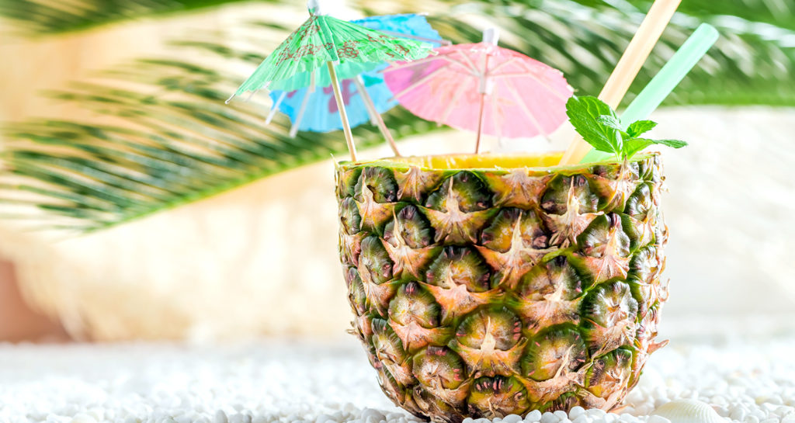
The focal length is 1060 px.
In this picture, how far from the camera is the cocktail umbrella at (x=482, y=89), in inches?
Somewhere near 16.8 inches.
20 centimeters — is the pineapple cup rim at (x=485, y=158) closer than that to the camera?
No.
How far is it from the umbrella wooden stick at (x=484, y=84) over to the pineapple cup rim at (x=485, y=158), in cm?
They're about 3.0 centimeters apart.
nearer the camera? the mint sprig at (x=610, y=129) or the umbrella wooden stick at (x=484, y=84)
The mint sprig is nearer.
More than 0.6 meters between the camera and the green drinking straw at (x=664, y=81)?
No.
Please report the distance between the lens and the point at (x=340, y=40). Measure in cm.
Its depth is about 37.7 centimeters.
